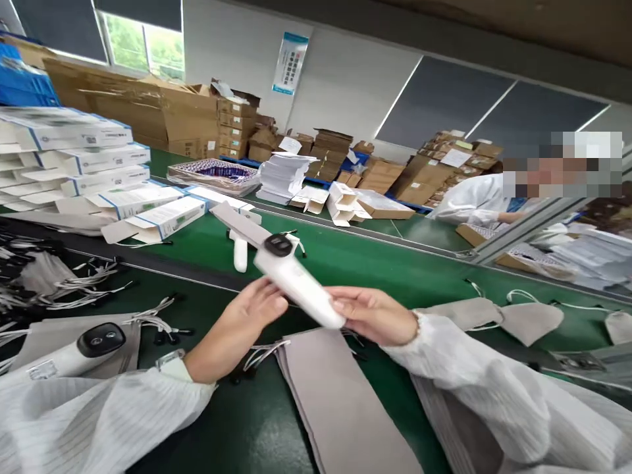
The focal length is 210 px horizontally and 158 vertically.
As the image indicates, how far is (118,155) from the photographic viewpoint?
37.6cm

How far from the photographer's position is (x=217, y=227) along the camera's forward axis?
476 millimetres

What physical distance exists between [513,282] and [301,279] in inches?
29.07

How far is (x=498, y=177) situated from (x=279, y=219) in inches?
38.11

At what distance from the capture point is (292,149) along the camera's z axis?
2678 millimetres

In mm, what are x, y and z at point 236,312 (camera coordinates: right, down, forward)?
(-82, 101, 197)

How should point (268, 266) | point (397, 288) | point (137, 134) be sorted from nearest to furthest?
point (268, 266), point (397, 288), point (137, 134)

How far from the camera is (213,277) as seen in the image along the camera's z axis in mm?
310

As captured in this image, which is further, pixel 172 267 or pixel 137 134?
pixel 137 134

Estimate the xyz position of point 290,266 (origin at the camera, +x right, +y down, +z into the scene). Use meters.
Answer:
(-0.028, 0.041, 0.214)

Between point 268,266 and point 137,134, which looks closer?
point 268,266

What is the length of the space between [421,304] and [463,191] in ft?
2.659

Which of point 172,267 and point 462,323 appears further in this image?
point 462,323

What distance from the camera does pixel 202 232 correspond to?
1.431 feet

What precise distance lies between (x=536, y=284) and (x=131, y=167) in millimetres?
1144

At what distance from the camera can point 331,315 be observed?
0.224 metres

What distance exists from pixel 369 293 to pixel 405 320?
0.046 m

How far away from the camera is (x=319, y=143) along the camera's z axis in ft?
9.541

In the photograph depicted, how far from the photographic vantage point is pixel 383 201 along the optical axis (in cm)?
85.5

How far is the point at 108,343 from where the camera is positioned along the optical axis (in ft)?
0.546

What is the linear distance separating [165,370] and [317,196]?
63.5 cm

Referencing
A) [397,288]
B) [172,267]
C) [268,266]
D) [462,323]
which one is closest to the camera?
[268,266]

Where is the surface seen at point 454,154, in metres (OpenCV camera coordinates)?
(1.677, -1.354, 2.793)
